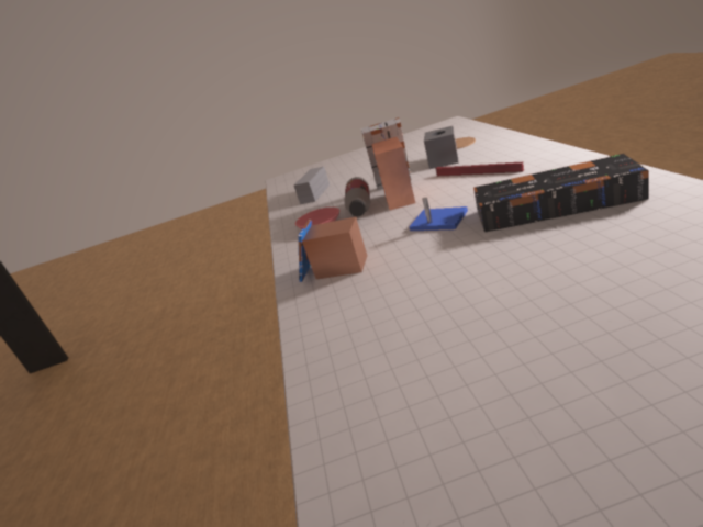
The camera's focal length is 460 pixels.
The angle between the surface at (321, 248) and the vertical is 0°.
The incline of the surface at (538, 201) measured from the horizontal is 90°.
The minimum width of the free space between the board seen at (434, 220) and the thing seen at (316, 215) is 16.5 cm.
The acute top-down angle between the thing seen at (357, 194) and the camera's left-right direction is 89°.
